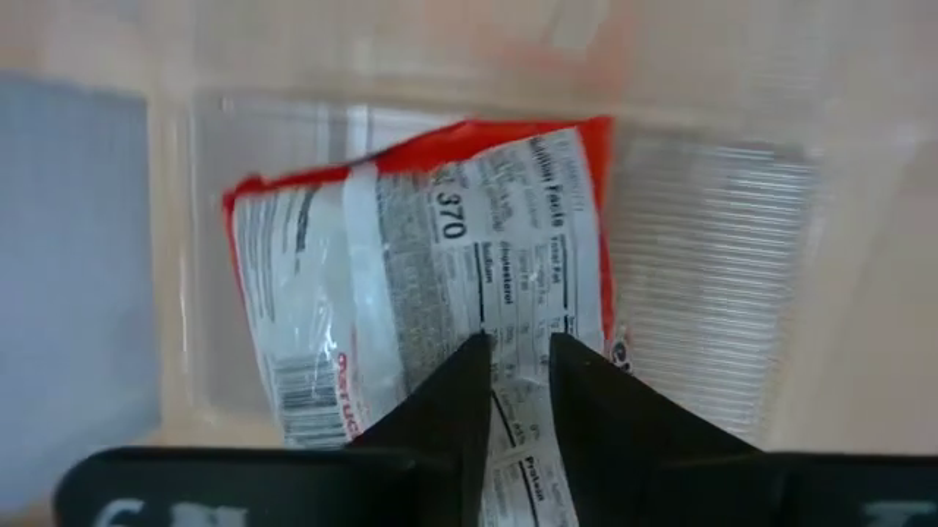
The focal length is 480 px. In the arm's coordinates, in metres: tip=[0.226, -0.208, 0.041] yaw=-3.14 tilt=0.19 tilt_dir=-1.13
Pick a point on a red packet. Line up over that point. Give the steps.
Red packet: at (425, 278)
Where the gripper would land: (517, 345)
Error right in the picture ≈ -0.022 m
Error up in the picture ≈ 0.016 m
Picture right, in the arm's axes = (cos(yaw), sin(yaw)) = (cos(-3.14), sin(-3.14)) = (-1.000, -0.002)
Picture up, in the arm's axes = (-sin(yaw), cos(yaw)) = (0.002, -1.000)
Move = error right × picture right + error up × picture up = -0.022 × (-1.000, -0.002) + 0.016 × (0.002, -1.000) = (0.022, -0.016) m
Goal = tip + move = (0.226, -0.208) + (0.022, -0.016) = (0.248, -0.224) m
Length of the move = √(0.022² + (-0.016)²) = 0.027 m
Lined up already (within 0.02 m)? 0.027 ≥ 0.02, so no
